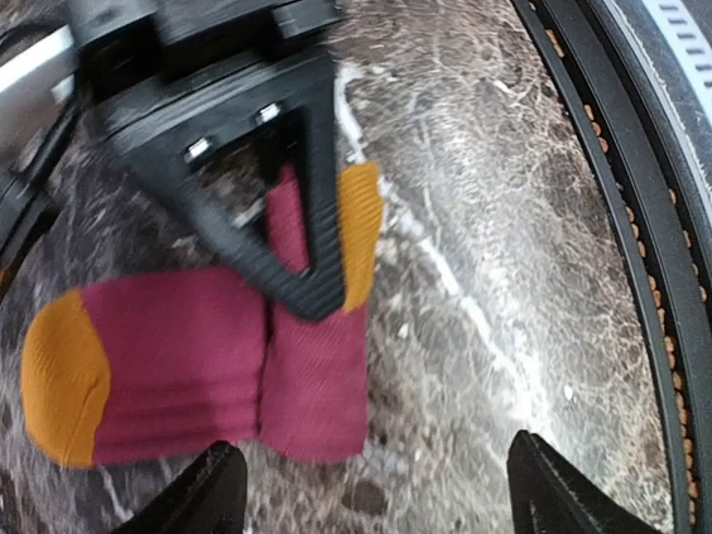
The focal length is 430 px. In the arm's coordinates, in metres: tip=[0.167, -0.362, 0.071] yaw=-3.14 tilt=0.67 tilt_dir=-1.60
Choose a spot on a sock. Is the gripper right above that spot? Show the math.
Sock: pixel (316, 370)
Going straight down, the gripper lands at: (374, 421)
Gap right in the image ≈ -0.019 m
Gap up in the image ≈ 0.021 m
Image right, in the arm's axes = (cos(yaw), sin(yaw)) = (cos(-3.14), sin(-3.14)) = (-1.000, -0.002)
Image up, in the arm's axes = (-sin(yaw), cos(yaw)) = (0.002, -1.000)
Move = gap right × image right + gap up × image up = -0.019 × (-1.000, -0.002) + 0.021 × (0.002, -1.000) = (0.019, -0.021) m
Target = tip + move = (0.167, -0.362) + (0.019, -0.021) = (0.186, -0.383) m
Length of the move = √(0.019² + (-0.021)²) = 0.028 m
Lined up (within 0.02 m)? 0.028 ≥ 0.02, so no
